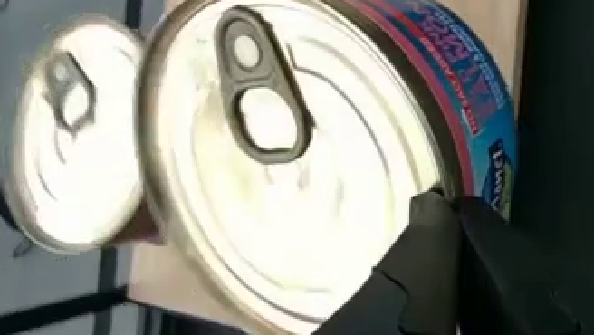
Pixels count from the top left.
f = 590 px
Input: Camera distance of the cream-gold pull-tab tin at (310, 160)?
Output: 116 mm.
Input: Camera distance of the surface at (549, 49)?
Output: 245 mm.
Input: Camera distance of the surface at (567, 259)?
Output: 236 mm.
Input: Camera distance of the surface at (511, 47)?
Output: 214 mm.
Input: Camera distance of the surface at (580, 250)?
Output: 233 mm.
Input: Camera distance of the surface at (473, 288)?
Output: 83 mm.
